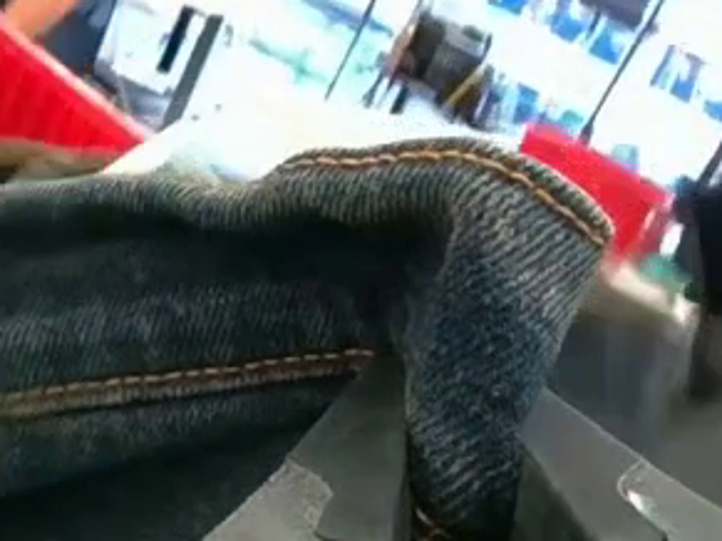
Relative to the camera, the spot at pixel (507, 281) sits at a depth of 8.6 centimetres.
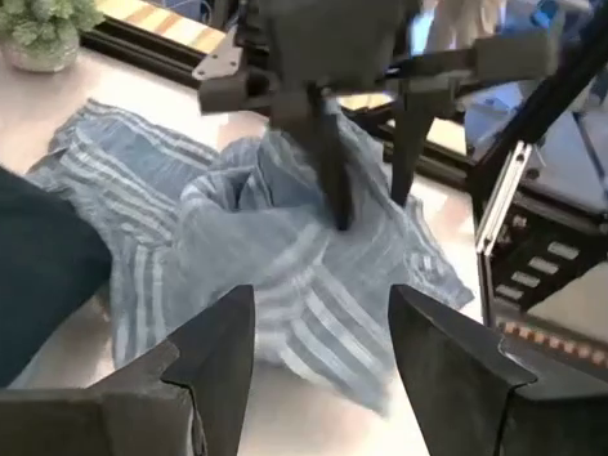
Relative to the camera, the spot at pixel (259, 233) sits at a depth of 25.0 centimetres.
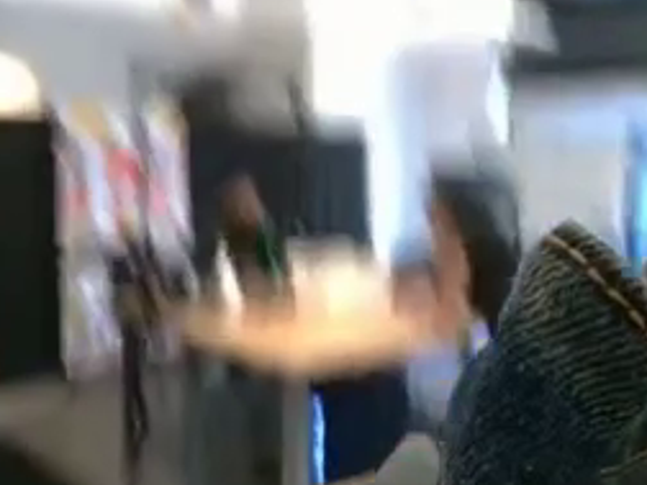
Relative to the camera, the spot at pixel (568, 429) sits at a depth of 7.9 centimetres.
